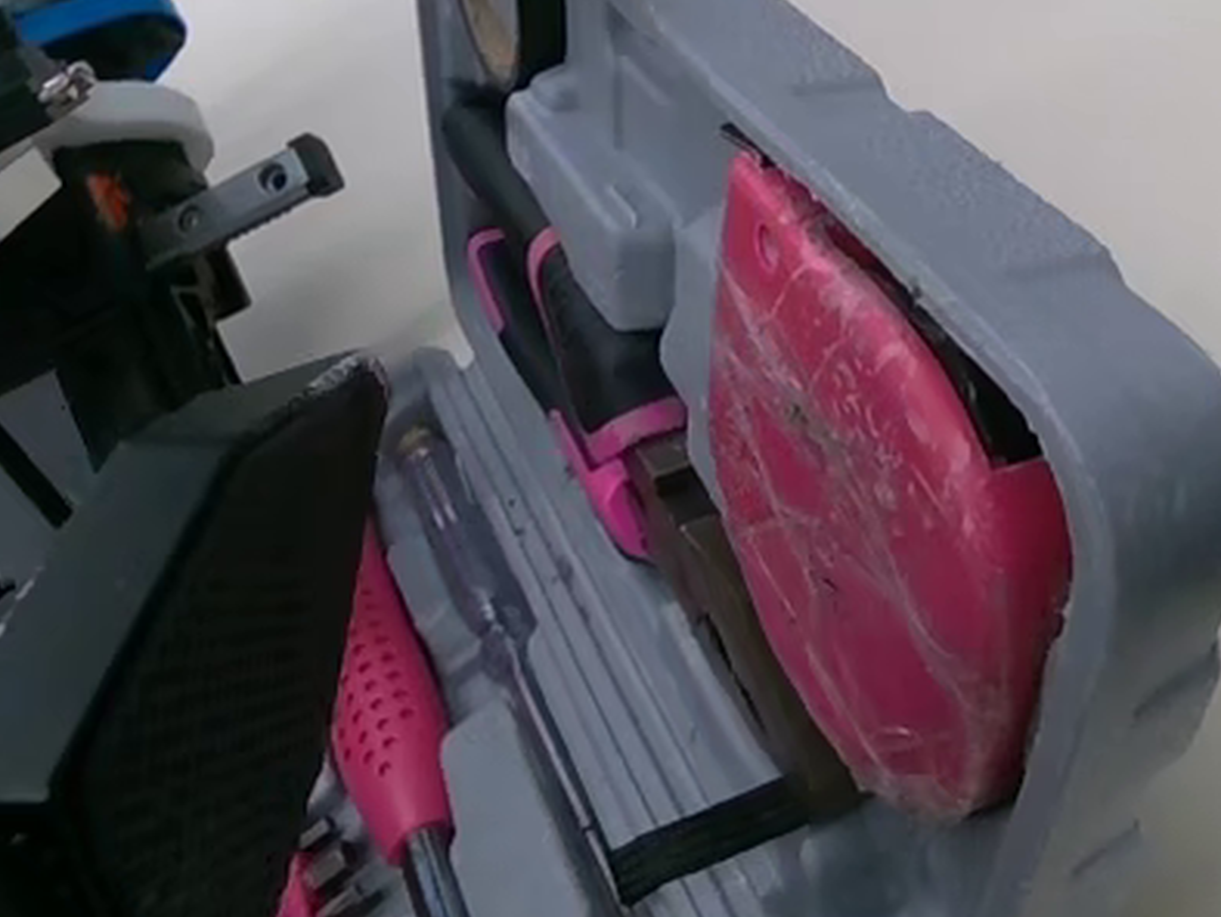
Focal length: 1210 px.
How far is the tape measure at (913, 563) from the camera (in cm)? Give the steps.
Physical span ≈ 5.6 cm
Edge pixels: (725, 188), (1018, 773)
Span in pixels = sqrt((1018 - 725)^2 + (773 - 188)^2) = 654 px
Depth = focal length * physical span / span in pixels = 1210 * 5.6 / 654 = 10.4 cm
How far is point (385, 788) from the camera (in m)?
0.18
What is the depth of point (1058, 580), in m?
0.09
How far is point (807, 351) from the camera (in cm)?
10.2
